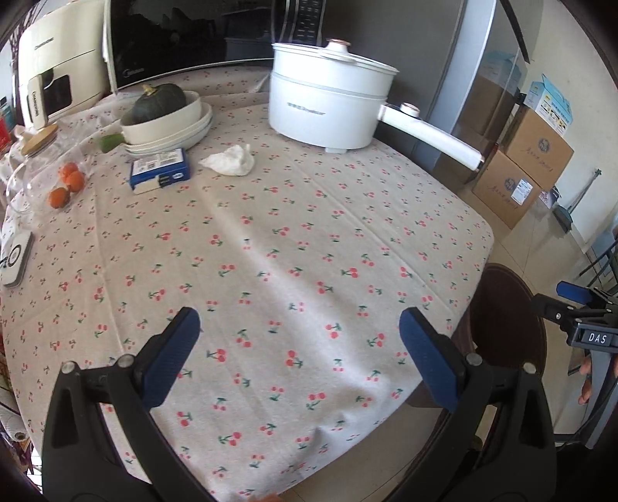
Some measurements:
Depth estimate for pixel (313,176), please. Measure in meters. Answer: about 0.344 m
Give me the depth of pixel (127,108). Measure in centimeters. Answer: about 32.7 cm
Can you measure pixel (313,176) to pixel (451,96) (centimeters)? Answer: about 39.6 cm
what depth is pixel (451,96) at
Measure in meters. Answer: about 0.376 m
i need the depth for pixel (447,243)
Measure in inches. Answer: about 11.4 in
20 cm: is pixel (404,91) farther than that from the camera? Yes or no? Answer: yes
